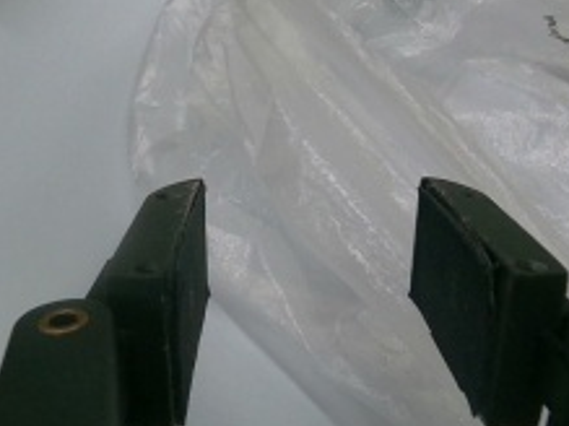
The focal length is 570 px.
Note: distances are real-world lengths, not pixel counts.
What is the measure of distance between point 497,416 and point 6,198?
8.03 inches

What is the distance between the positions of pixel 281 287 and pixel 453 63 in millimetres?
108

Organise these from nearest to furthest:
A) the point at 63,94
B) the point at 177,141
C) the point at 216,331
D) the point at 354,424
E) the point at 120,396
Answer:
the point at 120,396 → the point at 354,424 → the point at 216,331 → the point at 177,141 → the point at 63,94

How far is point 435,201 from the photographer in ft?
0.311

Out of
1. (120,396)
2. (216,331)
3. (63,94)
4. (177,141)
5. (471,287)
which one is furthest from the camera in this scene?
(63,94)

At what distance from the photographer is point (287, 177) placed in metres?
0.198

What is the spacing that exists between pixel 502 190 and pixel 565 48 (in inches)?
2.67

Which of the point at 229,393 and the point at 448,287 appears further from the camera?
the point at 229,393

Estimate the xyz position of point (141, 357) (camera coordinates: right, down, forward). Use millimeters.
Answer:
(-19, 19, 74)

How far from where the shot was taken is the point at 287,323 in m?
0.171

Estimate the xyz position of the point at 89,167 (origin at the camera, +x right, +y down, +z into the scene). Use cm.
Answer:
(-7.7, -1.8, 22.3)

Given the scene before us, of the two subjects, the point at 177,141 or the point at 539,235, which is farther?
the point at 177,141

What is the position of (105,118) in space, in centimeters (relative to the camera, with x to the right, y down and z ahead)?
(-7.6, -4.0, 23.7)

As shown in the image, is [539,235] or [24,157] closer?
[539,235]

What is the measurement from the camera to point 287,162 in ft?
0.659

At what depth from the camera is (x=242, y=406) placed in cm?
16.1

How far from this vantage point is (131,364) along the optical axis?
7.4 centimetres

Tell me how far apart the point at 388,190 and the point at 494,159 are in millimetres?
36

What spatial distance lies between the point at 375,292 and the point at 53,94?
173 millimetres

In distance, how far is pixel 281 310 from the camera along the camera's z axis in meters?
0.174

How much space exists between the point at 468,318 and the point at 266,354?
0.094m

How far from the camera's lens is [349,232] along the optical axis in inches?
7.23

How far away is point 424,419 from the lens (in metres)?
0.149
